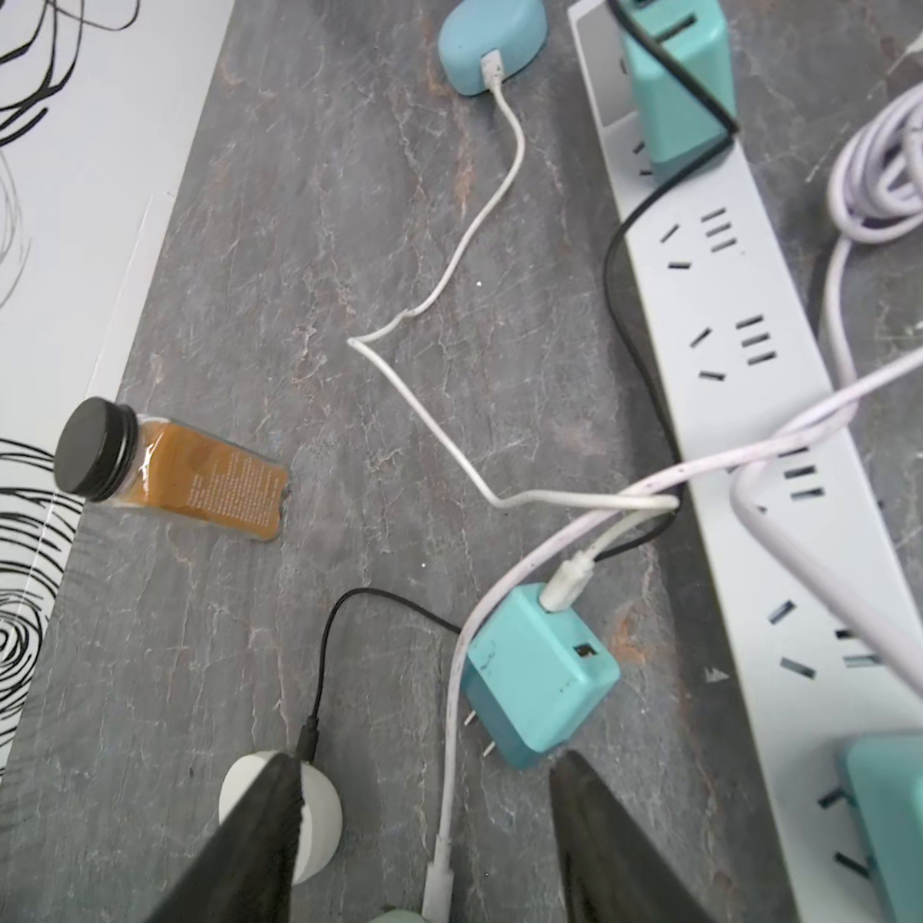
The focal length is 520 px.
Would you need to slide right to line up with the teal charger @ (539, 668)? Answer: Yep.
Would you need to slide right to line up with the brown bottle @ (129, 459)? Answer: Nope.
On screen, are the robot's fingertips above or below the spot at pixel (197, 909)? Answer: Above.
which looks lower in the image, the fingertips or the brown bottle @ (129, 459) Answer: The fingertips.
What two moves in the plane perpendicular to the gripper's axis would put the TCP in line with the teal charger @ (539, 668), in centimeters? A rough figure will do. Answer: 4 centimeters to the right, then 5 centimeters down.
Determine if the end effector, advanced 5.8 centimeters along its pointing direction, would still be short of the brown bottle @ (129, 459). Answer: Yep.
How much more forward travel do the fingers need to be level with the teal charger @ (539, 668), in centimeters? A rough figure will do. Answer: Approximately 6 centimeters.
